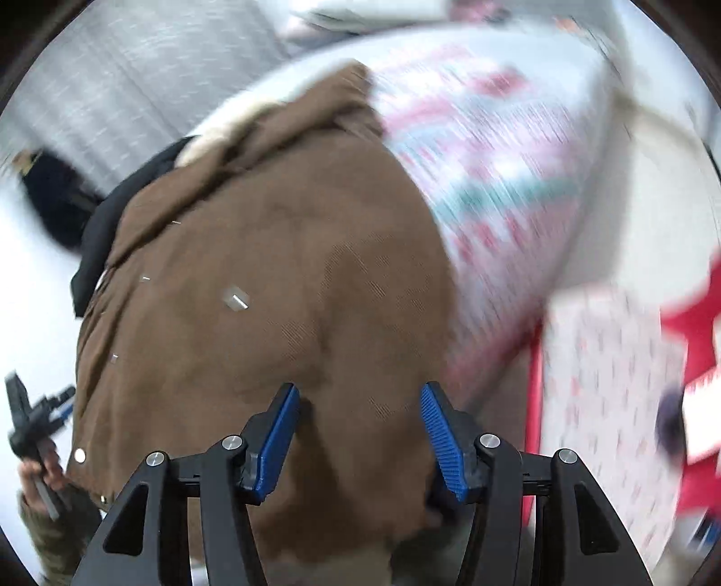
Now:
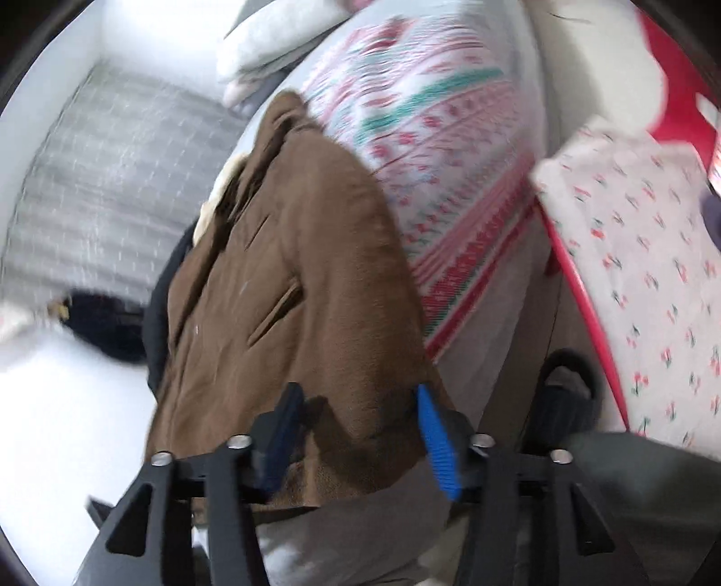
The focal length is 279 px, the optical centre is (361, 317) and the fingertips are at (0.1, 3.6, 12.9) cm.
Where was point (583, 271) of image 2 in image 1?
[547, 407]
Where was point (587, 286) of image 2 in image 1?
[544, 420]
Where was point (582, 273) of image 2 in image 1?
[545, 409]
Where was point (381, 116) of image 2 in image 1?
[474, 190]
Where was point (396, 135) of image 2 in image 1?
[480, 229]
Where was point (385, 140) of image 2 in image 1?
[469, 229]
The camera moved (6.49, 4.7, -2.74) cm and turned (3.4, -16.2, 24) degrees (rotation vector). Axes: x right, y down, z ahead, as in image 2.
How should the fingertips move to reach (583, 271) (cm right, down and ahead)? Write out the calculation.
In image 1: (547, 407)
Lens distortion: too large to triangulate
Estimated depth ≈ 17.2 cm
Right of the camera ≈ 18.1 cm
Down from the camera ≈ -3.8 cm
From the fingertips = (right, down, depth) − fingertips = (18.1, -3.8, 17.2) − (0.1, 3.6, 12.9) = (18.0, -7.4, 4.3) cm
Would the fingertips close on that exact spot? no
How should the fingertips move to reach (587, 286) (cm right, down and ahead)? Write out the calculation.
In image 1: (544, 420)
Lens distortion: too large to triangulate
Estimated depth ≈ 16.9 cm
Right of the camera ≈ 18.2 cm
Down from the camera ≈ -2.5 cm
From the fingertips = (right, down, depth) − fingertips = (18.2, -2.5, 16.9) − (0.1, 3.6, 12.9) = (18.1, -6.1, 4.0) cm
Would the fingertips close on that exact spot? no
